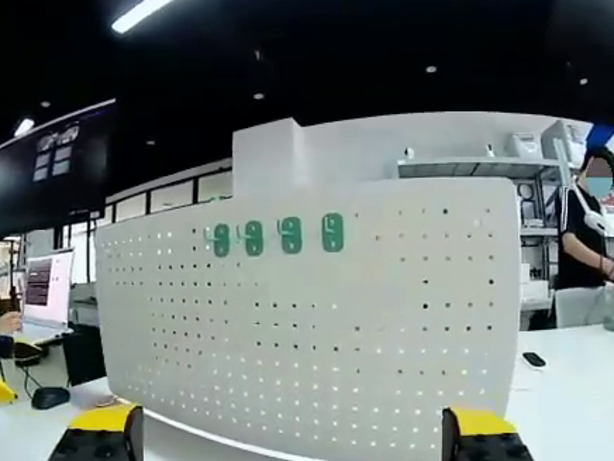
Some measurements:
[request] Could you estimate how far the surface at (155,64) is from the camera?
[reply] The surface at (155,64) has a depth from the camera of 2159 mm.
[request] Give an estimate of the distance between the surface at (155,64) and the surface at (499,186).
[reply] The distance of the surface at (155,64) from the surface at (499,186) is about 2859 mm.
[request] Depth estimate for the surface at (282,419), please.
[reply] The range from the camera to the surface at (282,419) is 342 mm.
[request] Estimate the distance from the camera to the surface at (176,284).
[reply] From where the picture was taken, the surface at (176,284) is about 419 mm away.
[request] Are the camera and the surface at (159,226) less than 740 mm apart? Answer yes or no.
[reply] yes
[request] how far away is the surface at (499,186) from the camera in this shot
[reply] The z-distance from the camera to the surface at (499,186) is 289 mm.
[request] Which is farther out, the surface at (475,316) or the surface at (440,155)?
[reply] Of the surface at (475,316) and the surface at (440,155), the one with the larger depth is the surface at (440,155).
